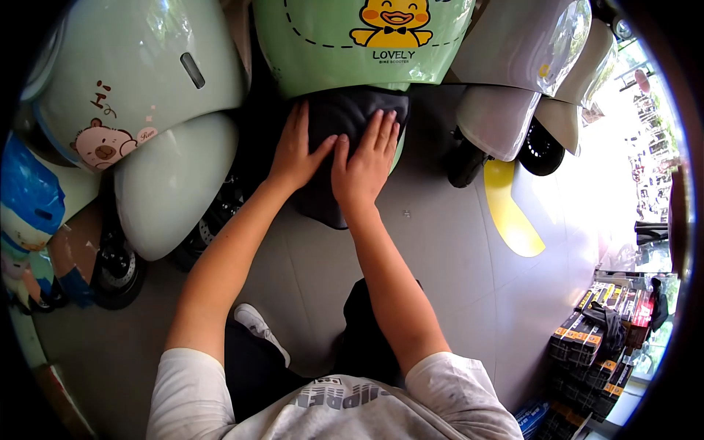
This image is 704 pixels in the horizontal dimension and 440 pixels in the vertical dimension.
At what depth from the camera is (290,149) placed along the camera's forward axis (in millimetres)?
361

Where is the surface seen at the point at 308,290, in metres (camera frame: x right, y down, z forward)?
(-0.121, 0.238, 0.767)

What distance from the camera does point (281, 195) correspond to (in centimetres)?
35.7

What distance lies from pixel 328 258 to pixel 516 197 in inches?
38.42

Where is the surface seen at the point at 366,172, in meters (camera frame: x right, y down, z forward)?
(0.037, -0.079, 0.349)

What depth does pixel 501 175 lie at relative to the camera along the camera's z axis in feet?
3.331

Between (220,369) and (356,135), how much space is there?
1.328ft

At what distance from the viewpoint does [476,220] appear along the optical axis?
85.2cm

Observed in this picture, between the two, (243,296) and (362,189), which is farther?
(243,296)

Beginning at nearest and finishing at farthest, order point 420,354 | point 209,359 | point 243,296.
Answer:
point 209,359 → point 420,354 → point 243,296

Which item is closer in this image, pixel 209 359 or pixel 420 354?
pixel 209 359

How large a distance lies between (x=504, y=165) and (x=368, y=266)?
1109 millimetres

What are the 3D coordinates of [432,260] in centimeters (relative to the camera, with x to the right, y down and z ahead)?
(36.1, 15.1, 85.3)

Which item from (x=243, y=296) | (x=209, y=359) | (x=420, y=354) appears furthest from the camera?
(x=243, y=296)

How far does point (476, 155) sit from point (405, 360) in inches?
22.90

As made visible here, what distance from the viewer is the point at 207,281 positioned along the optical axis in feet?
0.814

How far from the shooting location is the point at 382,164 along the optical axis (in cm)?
37.0

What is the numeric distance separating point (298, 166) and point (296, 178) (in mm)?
21

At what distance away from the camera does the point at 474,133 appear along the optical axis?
19.17 inches

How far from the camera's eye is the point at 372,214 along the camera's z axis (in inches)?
14.53

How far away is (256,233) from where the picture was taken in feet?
1.088

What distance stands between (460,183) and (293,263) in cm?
64.8
